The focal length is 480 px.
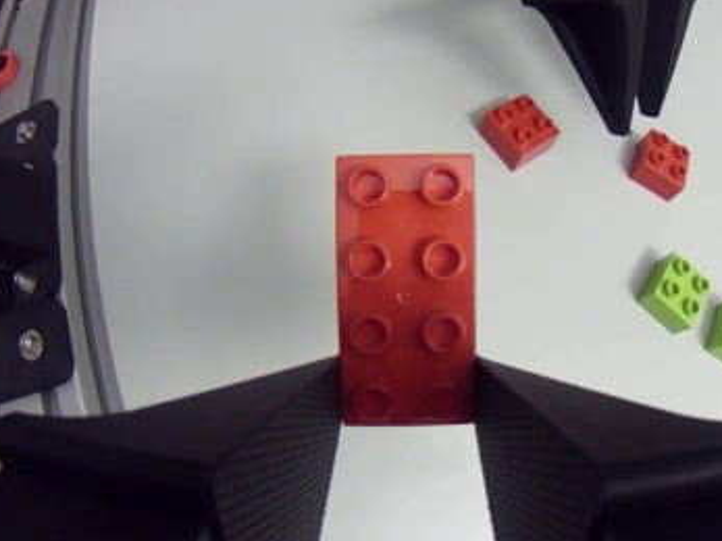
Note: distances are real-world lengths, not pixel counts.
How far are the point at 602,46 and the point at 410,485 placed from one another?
0.208m

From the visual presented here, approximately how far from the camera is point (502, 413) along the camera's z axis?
0.264ft

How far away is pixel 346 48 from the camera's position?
0.276 m

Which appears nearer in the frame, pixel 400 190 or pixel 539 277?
pixel 400 190

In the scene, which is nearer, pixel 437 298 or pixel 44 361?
pixel 437 298

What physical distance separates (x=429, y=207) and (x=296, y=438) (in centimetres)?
6.0

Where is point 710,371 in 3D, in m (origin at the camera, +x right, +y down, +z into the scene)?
(0.196, 0.061, 0.212)

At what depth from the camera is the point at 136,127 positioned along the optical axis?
25.9 cm

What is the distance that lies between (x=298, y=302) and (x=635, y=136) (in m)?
0.231

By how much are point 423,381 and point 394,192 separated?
0.147ft

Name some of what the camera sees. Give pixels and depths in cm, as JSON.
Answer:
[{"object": "long red brick", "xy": [400, 290], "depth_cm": 10.9}, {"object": "table", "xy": [246, 142], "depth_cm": 25.4}]

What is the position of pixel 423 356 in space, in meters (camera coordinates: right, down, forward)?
(0.014, 0.020, 0.108)

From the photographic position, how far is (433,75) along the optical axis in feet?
0.884

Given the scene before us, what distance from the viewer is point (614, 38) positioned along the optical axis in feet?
0.489

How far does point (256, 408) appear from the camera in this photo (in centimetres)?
6.6

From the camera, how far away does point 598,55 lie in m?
0.162

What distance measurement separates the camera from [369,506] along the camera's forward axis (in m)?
0.197
